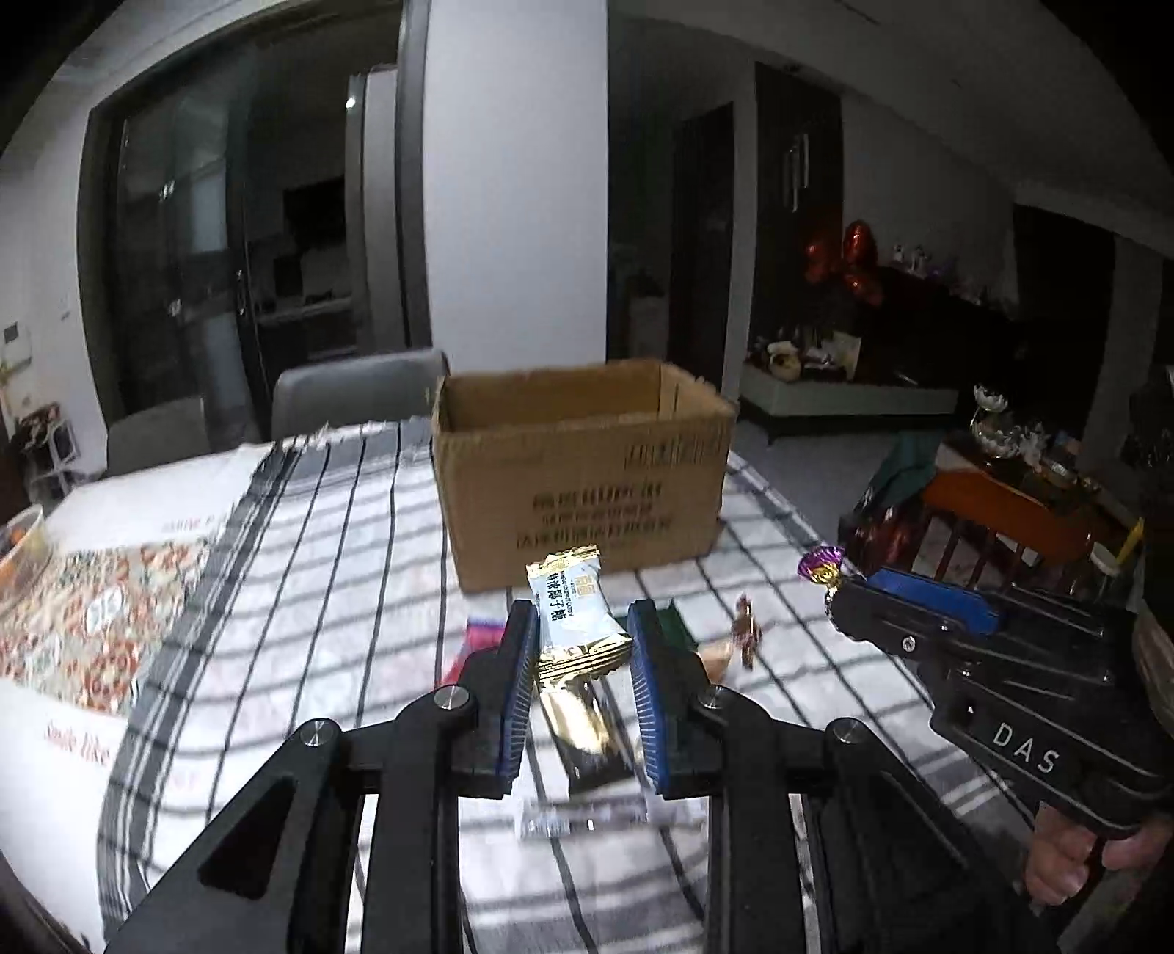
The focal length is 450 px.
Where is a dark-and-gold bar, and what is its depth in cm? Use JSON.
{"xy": [588, 727], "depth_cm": 25.0}
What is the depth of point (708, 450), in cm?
34.8
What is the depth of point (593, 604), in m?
0.127
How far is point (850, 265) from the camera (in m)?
2.095
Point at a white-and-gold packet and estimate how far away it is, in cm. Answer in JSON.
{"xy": [578, 615], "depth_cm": 12.5}
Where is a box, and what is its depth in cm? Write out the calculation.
Location: (580, 470)
Edges: (438, 486), (726, 460)
Size in pixels = √((726 - 438)² + (486 - 460)²) = 289 px
Physical size ≈ 22.7 cm
Distance = focal length · physical size / size in pixels = 450 · 22.7 / 289 = 35.3 cm
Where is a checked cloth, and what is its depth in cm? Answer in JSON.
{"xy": [331, 588], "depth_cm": 37.7}
